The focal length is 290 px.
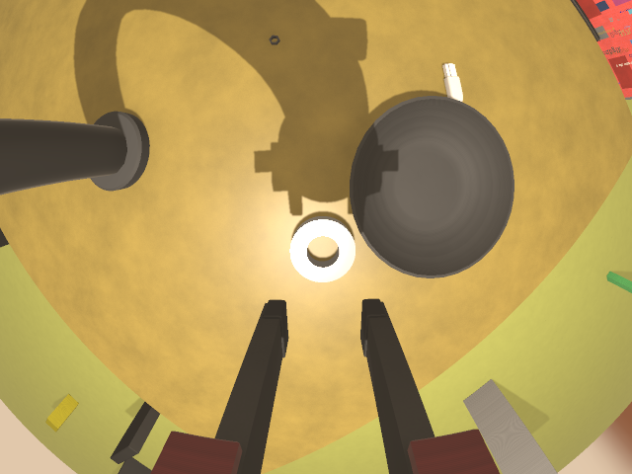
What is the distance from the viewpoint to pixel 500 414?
1115 millimetres

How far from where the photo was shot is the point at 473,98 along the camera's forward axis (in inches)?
10.39

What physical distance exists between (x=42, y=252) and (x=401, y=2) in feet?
1.905

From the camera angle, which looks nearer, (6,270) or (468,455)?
(468,455)

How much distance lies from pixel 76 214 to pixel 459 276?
488 millimetres

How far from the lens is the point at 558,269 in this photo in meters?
1.184

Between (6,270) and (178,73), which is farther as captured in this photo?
(6,270)

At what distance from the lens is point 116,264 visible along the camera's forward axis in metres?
0.308

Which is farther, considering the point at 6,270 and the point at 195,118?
the point at 6,270

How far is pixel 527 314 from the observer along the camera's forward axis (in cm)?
124.3

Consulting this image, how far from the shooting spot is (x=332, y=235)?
28.1cm

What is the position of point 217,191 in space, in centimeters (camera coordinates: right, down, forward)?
(-10.2, -4.7, 28.8)

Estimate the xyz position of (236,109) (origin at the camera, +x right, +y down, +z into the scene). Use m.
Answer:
(-0.080, -0.129, 0.268)

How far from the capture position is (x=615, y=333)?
1334 mm

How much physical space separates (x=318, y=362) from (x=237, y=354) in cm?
10.2

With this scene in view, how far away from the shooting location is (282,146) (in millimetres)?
278

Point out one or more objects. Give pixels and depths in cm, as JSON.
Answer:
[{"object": "nut", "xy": [272, 38], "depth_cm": 24.7}, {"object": "plug", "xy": [452, 82], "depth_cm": 24.8}, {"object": "bowl", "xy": [432, 187], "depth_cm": 28.4}]

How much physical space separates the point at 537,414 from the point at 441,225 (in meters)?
2.377
